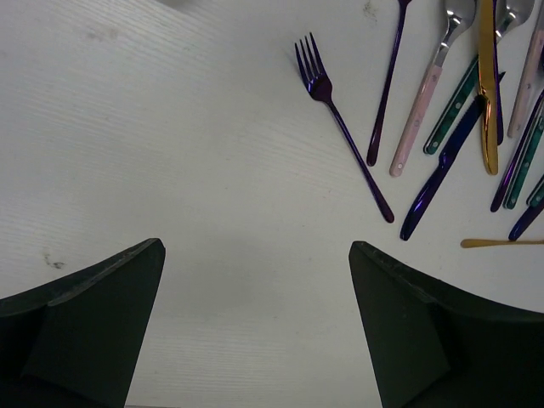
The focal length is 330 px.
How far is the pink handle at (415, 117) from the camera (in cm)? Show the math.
Physical size ≈ 11.6 cm
Edge pixels: (393, 176), (436, 65)
Size in the image = sqrt((436 - 393)^2 + (176 - 65)^2) = 119 px
Distance = focal length * physical size / size in the image = 330 * 11.6 / 119 = 32.2 cm
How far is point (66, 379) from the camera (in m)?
0.080
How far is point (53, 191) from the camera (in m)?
0.262
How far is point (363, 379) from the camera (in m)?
0.416
